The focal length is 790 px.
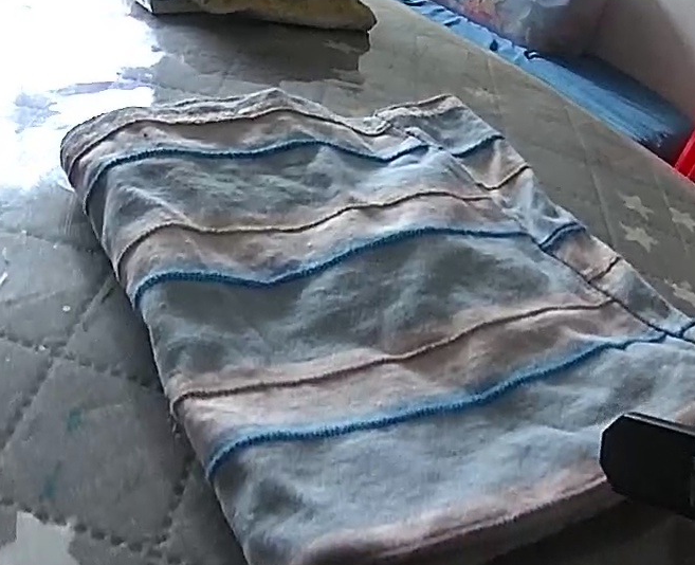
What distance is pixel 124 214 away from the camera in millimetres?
269

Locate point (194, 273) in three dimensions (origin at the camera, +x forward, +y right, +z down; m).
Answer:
(0.247, -0.048, -0.003)

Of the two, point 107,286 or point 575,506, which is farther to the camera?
point 107,286

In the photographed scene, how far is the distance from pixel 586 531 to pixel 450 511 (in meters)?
0.059

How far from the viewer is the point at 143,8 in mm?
510

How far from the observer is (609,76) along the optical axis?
172.9 cm

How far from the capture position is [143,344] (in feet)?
0.794

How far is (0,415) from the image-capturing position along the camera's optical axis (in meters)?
0.202

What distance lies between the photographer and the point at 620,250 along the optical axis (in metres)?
0.383

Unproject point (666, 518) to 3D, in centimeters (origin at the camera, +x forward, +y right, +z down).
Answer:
(23.6, 10.8, 7.3)

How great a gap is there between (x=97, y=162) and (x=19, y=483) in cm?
13.7

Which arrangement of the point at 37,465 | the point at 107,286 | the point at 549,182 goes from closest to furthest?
the point at 37,465, the point at 107,286, the point at 549,182

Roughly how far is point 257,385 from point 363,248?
0.077 m

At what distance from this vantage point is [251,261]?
10.31 inches

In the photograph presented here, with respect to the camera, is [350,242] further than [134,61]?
No

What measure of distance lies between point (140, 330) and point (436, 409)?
97mm

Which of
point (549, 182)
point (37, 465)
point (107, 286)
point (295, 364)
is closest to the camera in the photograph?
point (37, 465)

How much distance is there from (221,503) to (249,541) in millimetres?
15

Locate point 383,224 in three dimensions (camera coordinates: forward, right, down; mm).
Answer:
(292, 14, -21)

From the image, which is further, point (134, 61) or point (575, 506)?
point (134, 61)

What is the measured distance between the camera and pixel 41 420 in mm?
204

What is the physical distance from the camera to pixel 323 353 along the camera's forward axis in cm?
23.8

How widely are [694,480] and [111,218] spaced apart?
0.671ft
